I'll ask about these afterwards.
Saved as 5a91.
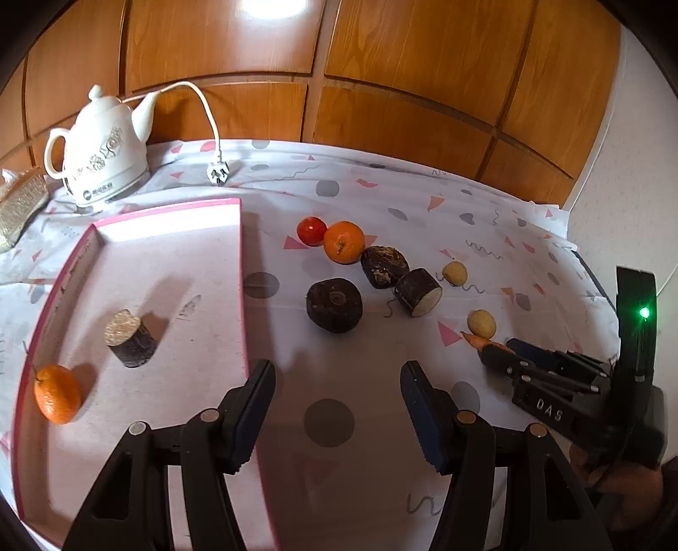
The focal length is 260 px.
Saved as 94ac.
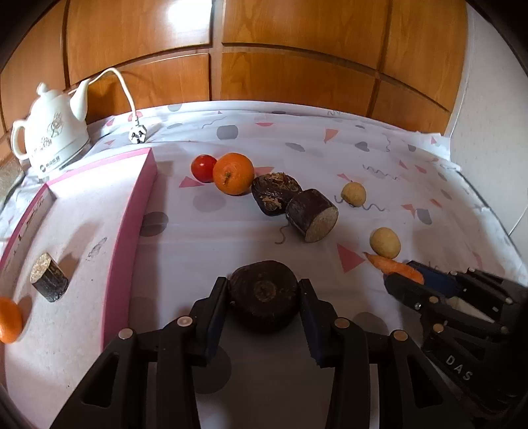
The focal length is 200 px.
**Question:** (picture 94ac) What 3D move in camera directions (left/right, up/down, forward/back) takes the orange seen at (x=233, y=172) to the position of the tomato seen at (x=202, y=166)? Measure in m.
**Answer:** left: 0.03 m, up: 0.01 m, forward: 0.02 m

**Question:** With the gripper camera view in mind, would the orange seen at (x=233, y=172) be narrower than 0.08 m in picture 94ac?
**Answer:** yes

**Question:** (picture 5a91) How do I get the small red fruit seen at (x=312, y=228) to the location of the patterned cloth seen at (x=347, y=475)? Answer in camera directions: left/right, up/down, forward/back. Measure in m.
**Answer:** right: 0.03 m, down: 0.17 m, back: 0.12 m

